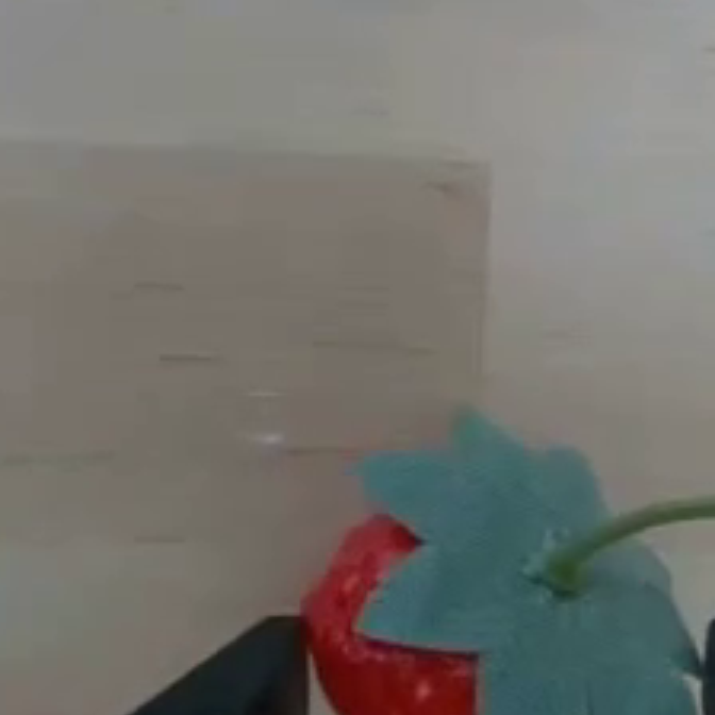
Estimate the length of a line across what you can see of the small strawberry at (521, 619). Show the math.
Physical size: about 3.8 cm
Edges: (330, 568), (696, 667)
Size in pixels = sqrt((696 - 330)^2 + (667 - 568)^2) = 379 px
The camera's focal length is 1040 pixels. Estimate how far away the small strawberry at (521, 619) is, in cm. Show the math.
Distance = focal length * physical size / size in pixels = 1040 * 3.8 / 379 = 10.4 cm
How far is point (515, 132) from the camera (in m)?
0.114
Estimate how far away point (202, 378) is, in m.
0.116
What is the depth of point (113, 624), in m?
0.121
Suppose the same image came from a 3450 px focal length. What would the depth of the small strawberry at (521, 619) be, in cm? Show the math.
Distance = focal length * physical size / size in pixels = 3450 * 3.8 / 379 = 34.6 cm
